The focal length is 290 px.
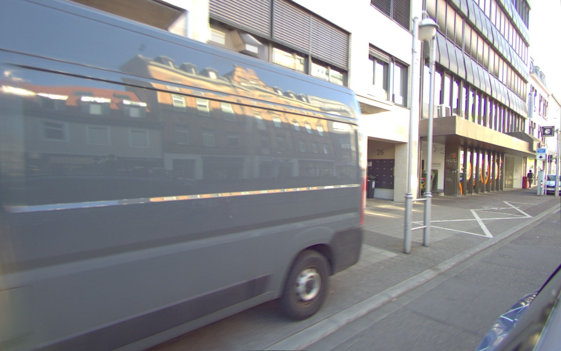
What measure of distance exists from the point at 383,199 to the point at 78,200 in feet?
42.7

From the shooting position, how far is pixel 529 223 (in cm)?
882

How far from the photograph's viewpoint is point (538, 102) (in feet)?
101

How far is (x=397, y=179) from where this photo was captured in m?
13.1

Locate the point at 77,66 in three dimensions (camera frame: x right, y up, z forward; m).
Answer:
(-1.09, 0.55, 1.59)

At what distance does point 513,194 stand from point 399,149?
10905 mm

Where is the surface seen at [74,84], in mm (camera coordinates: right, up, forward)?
(-1099, 458, 1575)

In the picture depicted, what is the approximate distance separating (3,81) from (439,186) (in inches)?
773

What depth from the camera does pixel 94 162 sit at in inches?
64.6

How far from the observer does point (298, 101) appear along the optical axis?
9.02 ft

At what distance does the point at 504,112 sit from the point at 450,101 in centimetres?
1126

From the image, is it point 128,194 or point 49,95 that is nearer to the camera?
point 49,95

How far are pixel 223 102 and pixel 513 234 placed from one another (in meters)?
8.40

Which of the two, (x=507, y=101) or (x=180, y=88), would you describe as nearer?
(x=180, y=88)

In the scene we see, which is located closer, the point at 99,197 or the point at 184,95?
the point at 99,197

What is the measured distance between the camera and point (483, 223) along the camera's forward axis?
841cm

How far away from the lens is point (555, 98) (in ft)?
126

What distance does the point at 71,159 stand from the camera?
5.13ft

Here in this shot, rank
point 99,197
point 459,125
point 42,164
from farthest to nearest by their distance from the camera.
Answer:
point 459,125
point 99,197
point 42,164

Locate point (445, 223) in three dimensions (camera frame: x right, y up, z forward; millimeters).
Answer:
(4801, -1396, 8254)

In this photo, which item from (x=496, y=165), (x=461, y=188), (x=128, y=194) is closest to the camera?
(x=128, y=194)

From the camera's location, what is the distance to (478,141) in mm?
16255

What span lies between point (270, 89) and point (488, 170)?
77.8 feet
